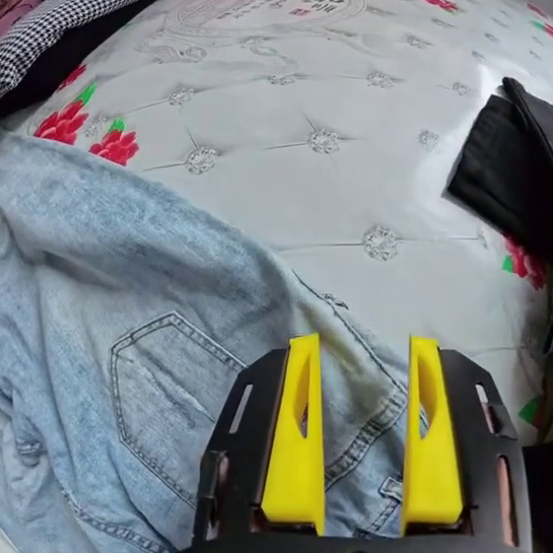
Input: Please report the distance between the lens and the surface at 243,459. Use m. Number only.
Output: 0.065
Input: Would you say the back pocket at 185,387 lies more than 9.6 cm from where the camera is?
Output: yep
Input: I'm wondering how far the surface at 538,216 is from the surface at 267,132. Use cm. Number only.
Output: 23.3
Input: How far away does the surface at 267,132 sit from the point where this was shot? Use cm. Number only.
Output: 22.6
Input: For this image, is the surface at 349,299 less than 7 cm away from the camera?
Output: nope
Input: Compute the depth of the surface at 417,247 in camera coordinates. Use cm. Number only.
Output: 18.2
